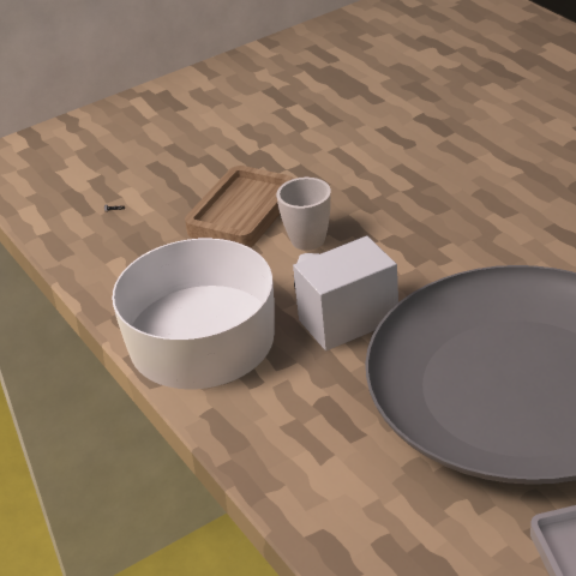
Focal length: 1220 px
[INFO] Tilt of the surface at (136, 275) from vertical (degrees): 2
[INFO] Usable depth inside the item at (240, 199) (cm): 0.8
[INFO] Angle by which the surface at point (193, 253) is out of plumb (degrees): 3
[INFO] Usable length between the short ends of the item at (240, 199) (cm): 8.6
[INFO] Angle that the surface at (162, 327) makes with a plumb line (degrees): 90
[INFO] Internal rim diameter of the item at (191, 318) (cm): 12.5
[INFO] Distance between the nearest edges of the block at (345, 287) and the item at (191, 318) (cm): 1.8
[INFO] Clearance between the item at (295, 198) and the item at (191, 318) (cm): 6.7
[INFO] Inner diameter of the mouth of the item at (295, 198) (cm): 4.2
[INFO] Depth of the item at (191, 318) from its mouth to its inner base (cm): 4.7
